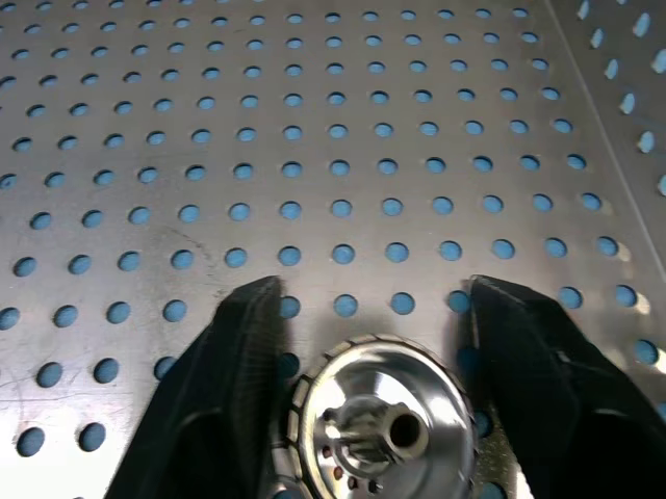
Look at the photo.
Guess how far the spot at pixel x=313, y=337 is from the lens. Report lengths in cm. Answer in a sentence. The spot at pixel x=313, y=337 is at a depth of 10.2 cm.
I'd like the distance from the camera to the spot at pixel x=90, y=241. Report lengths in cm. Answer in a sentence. Relative to the camera, the spot at pixel x=90, y=241 sits at a depth of 11.5 cm.
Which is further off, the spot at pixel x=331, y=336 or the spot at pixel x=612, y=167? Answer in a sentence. Of the spot at pixel x=331, y=336 and the spot at pixel x=612, y=167, the more distant from the viewpoint is the spot at pixel x=612, y=167.
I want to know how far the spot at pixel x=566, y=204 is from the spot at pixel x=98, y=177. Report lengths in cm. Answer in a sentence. The distance separating the spot at pixel x=566, y=204 and the spot at pixel x=98, y=177 is roughly 14.1 cm.
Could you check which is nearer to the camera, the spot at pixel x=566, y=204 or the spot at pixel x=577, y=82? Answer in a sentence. Between the spot at pixel x=566, y=204 and the spot at pixel x=577, y=82, the one more in the foreground is the spot at pixel x=566, y=204.
